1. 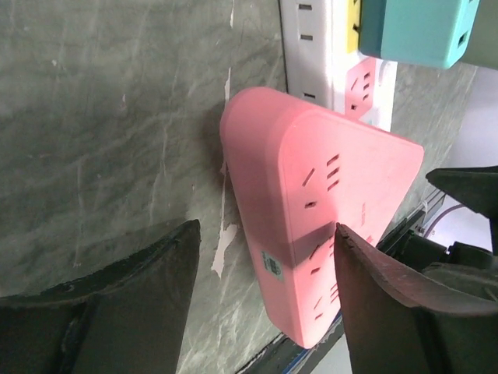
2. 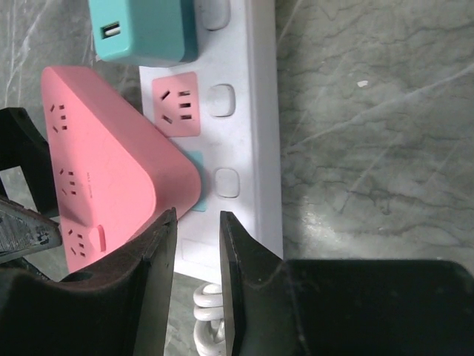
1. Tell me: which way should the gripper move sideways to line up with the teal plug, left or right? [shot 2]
Left.
